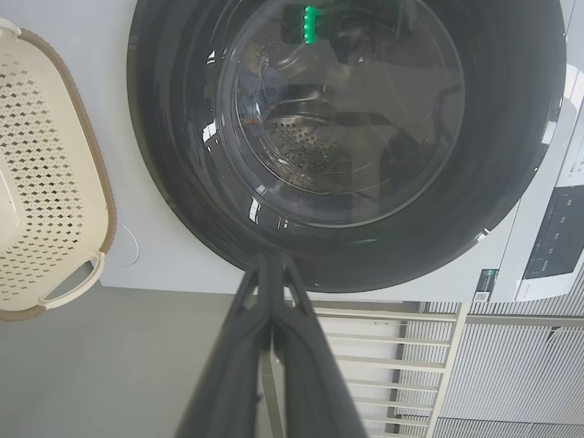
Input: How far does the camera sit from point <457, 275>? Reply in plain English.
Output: About 0.491 meters.
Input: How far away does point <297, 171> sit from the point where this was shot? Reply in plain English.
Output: About 0.447 meters.
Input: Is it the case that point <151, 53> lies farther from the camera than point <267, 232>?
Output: No
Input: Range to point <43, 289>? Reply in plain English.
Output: Close to 0.365 meters.
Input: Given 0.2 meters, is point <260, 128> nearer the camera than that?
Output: No
